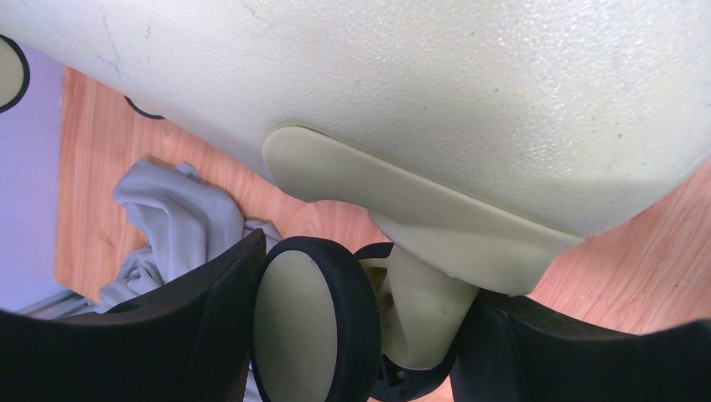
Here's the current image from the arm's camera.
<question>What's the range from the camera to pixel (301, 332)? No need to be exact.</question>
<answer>4in</answer>
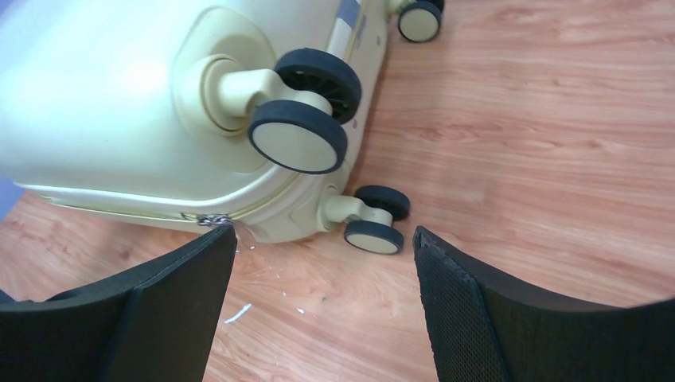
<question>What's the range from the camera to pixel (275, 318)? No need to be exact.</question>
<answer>13in</answer>
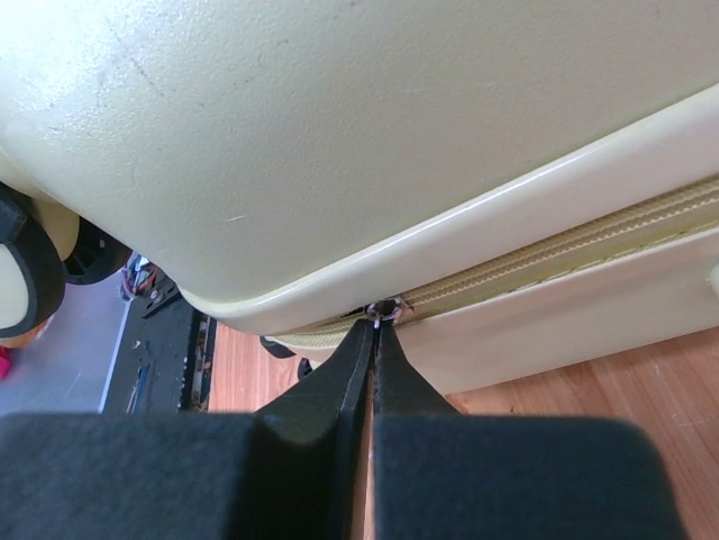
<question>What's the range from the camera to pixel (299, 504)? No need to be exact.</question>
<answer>2in</answer>
